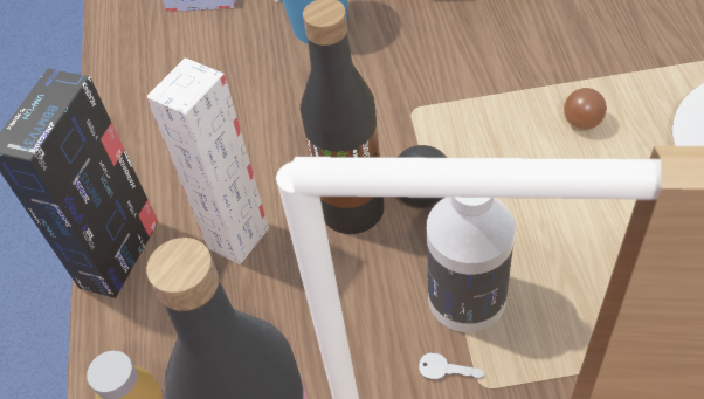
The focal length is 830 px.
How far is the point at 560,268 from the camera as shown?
0.71 metres

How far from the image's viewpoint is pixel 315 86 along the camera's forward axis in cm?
63.1

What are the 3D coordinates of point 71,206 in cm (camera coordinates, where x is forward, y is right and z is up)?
(64.3, -21.6, -0.5)

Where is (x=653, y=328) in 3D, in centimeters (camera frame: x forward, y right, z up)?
(29.8, 10.9, -4.6)

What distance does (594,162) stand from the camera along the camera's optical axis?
24.6 centimetres

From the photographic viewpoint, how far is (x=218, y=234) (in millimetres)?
720

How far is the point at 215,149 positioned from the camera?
0.64 m

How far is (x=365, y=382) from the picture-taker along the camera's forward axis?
2.184ft

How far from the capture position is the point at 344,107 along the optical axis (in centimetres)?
63.5

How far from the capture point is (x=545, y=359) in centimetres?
66.2

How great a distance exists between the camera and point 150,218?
76.5cm
